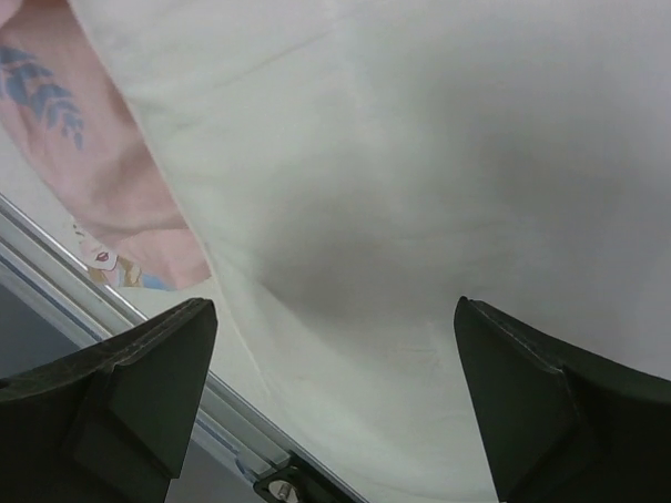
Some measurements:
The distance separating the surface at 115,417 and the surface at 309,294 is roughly 0.102 m.
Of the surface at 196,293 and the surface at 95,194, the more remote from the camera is the surface at 196,293.
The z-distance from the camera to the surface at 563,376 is 0.080 m.
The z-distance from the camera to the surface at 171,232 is 0.282 m.
